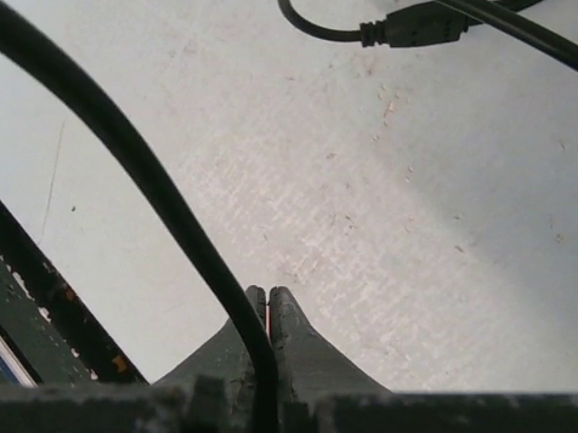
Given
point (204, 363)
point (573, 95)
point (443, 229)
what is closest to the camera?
point (204, 363)

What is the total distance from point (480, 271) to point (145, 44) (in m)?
0.18

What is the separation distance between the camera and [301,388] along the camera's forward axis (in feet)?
0.25

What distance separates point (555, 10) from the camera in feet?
0.57

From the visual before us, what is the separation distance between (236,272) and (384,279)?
0.07 m

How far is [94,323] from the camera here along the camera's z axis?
30.4 centimetres

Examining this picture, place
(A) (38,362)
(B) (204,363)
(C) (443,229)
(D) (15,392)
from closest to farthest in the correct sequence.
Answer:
1. (D) (15,392)
2. (B) (204,363)
3. (C) (443,229)
4. (A) (38,362)

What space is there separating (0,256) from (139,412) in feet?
1.07

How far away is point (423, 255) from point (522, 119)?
5.9cm

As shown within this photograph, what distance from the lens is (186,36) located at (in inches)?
9.22

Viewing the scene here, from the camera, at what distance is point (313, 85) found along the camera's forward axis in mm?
212

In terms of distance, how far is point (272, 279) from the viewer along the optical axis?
0.23 metres

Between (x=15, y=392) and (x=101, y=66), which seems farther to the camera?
(x=101, y=66)

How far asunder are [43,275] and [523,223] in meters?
0.27

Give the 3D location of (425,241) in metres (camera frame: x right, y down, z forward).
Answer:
(0.052, 0.010, 0.201)

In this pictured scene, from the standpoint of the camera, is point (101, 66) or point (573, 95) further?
point (101, 66)

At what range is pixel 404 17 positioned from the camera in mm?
192

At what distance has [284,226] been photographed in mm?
226

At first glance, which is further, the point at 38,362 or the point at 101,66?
the point at 38,362

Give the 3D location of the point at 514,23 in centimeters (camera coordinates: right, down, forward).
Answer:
(7.0, -6.0, 16.7)

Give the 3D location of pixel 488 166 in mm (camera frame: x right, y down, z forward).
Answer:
(70, -17, 188)

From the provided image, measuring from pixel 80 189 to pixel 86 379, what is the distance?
4.31 inches

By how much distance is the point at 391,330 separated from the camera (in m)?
0.21
